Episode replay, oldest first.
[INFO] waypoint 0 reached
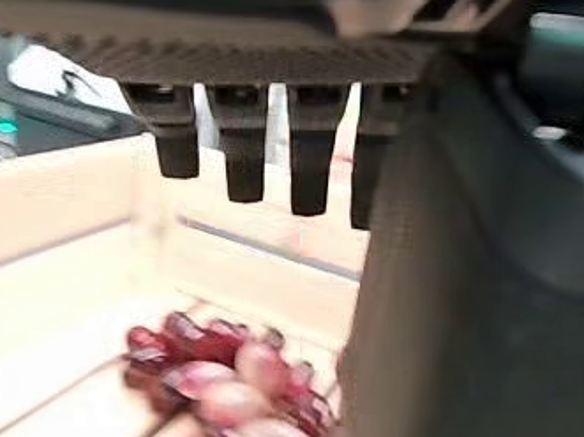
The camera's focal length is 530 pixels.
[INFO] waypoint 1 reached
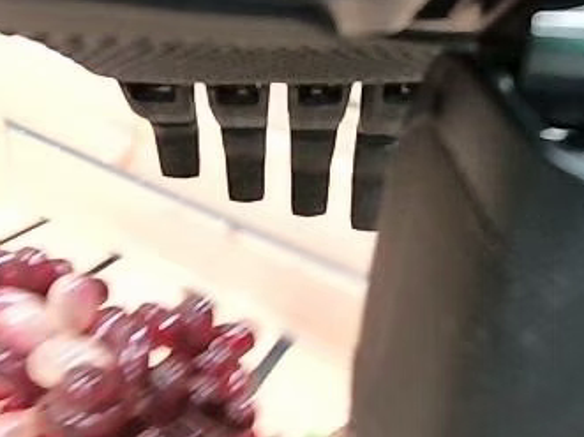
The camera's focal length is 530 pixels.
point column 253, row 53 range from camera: 7.2 centimetres
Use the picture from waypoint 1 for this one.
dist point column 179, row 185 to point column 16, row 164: 13.1 centimetres
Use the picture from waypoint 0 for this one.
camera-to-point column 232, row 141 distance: 13.3 centimetres
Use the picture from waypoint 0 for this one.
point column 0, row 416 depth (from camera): 27.9 centimetres
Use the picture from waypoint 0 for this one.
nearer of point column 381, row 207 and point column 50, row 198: point column 381, row 207
